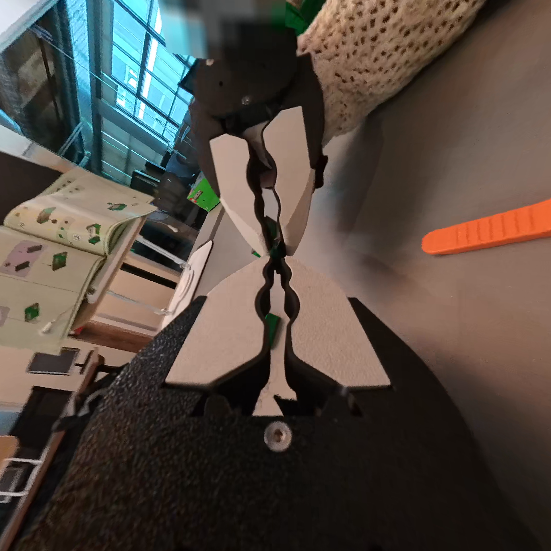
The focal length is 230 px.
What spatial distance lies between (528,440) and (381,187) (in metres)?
0.172

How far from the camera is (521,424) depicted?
0.086m

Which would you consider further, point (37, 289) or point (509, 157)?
point (37, 289)

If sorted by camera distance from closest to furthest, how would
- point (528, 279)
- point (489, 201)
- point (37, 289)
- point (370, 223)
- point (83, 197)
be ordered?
1. point (528, 279)
2. point (489, 201)
3. point (370, 223)
4. point (37, 289)
5. point (83, 197)

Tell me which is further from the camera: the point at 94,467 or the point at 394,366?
the point at 394,366

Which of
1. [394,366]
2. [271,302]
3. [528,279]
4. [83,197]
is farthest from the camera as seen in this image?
[83,197]

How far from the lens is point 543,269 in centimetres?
9.8

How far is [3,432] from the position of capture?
101.13 inches

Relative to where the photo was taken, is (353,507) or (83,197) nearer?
(353,507)

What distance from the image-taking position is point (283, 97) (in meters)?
0.150

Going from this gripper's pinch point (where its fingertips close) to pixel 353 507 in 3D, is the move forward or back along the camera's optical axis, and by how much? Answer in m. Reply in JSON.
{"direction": "back", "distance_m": 0.103}

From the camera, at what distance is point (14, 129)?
295.5cm

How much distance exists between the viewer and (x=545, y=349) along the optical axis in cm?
8.9

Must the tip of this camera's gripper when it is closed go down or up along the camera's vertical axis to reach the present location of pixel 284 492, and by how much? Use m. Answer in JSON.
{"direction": "down", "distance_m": 0.049}

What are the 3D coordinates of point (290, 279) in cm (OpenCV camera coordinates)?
(0.7, 0.2, 10.8)

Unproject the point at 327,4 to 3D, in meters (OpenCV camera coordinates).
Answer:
(0.041, -0.214, 0.182)

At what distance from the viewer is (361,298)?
0.536 ft

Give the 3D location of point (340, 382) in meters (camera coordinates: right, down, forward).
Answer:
(0.018, 0.030, 0.064)

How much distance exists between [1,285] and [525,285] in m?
0.615

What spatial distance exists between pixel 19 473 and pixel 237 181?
226.1 centimetres

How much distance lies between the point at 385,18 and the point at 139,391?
27.9 centimetres

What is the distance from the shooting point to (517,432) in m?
0.086

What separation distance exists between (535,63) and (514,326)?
0.160m

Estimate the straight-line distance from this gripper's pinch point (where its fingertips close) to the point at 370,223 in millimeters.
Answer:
93

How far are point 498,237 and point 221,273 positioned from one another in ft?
1.220

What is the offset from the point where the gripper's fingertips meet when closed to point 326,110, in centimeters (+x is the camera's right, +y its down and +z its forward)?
(4.5, -13.6, 6.0)

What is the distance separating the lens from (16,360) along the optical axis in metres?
2.686
